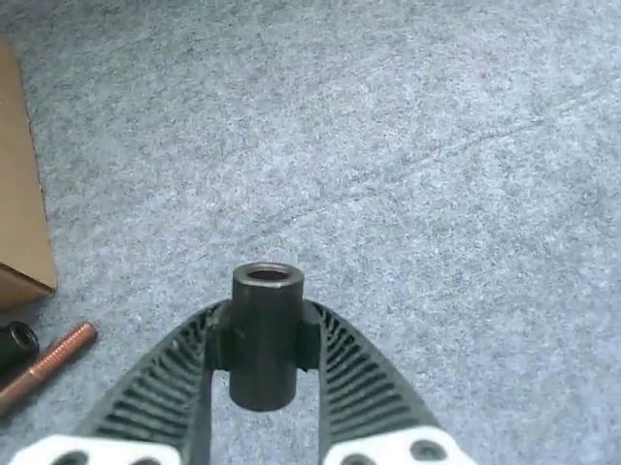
**Question:** Does the black sleeve located at (264, 362) lie beyond 60 mm of the camera? Write 1 for yes and 0 for no.
**Answer:** 1

**Question:** The spot at pixel (404, 272) or the spot at pixel (48, 163), which one's closer?
**Answer:** the spot at pixel (404, 272)

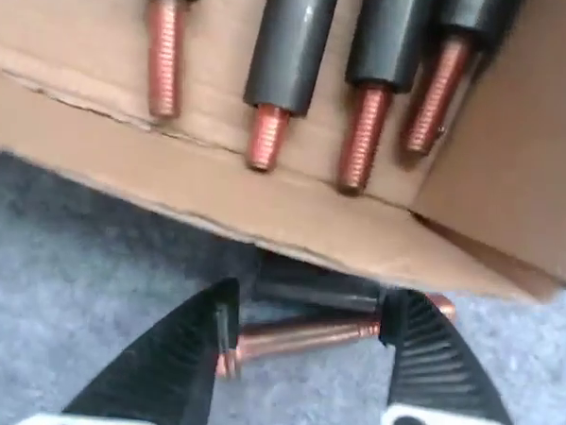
**Question:** Does the bare copper bolt located at (299, 337) lie beyond 60 mm of the camera? Write 1 for yes and 0 for no.
**Answer:** 1

**Question:** The spot at pixel (262, 158) or the spot at pixel (220, 265), which one's closer?
**Answer:** the spot at pixel (262, 158)

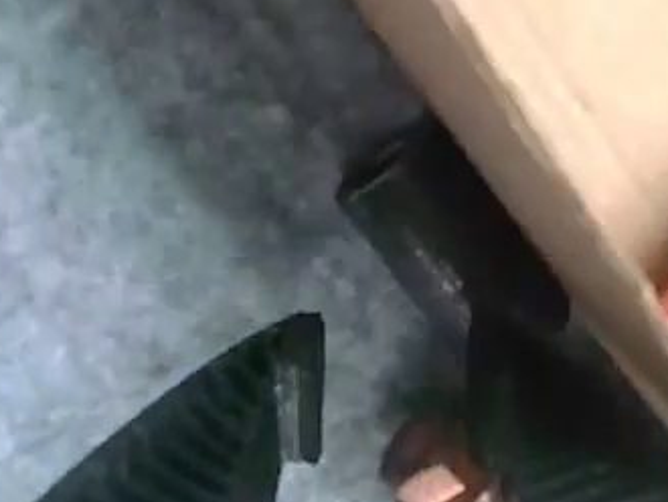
**Question:** Does the spot at pixel (284, 280) lie beyond 300 mm of the camera? Write 1 for yes and 0 for no.
**Answer:** 0

